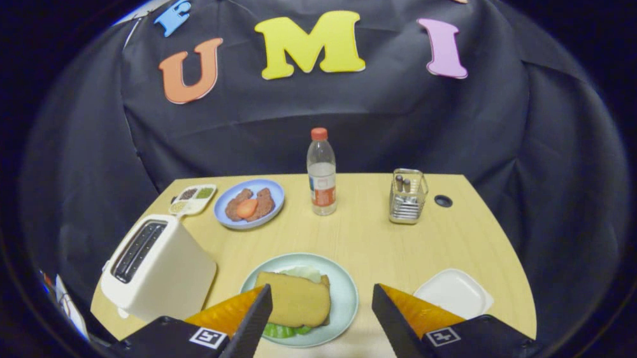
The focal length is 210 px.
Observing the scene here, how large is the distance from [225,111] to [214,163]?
268 mm

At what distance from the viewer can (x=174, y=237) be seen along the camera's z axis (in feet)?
0.842

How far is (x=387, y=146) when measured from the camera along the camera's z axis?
2.422 feet

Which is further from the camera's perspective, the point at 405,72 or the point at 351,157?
the point at 351,157

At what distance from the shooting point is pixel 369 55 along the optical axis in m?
0.558

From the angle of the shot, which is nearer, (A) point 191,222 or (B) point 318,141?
(B) point 318,141

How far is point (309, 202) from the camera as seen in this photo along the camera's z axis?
56.0 cm

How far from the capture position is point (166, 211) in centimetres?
55.1

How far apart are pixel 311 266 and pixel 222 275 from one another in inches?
7.69

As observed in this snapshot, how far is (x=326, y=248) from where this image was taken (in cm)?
40.8

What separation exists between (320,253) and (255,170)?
0.563 meters

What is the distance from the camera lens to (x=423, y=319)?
0.232ft

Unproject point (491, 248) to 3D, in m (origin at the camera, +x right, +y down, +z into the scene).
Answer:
(0.407, 0.172, 0.321)

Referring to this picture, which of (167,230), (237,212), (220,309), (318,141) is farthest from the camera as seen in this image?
(237,212)

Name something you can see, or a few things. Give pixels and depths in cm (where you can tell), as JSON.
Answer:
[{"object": "pale green plate", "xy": [345, 292], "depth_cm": 29.6}, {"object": "white square tray", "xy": [454, 293], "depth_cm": 25.1}, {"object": "water bottle", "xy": [322, 172]}, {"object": "white toaster", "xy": [158, 269], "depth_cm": 19.8}, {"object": "small sauce dish", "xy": [193, 199], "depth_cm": 57.9}, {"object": "wooden table", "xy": [369, 234], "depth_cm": 43.0}]

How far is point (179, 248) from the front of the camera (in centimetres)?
26.0

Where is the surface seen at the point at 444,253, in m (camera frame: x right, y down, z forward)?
(0.270, 0.174, 0.348)

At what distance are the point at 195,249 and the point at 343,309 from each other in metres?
0.288
